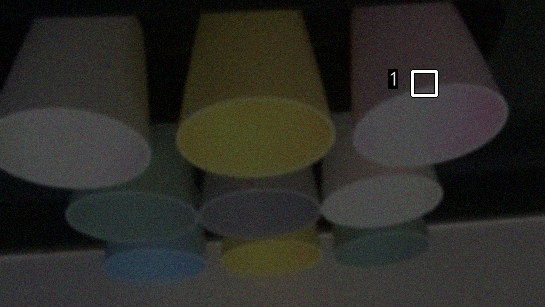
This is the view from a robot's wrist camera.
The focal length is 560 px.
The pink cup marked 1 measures 66 millimeters across.
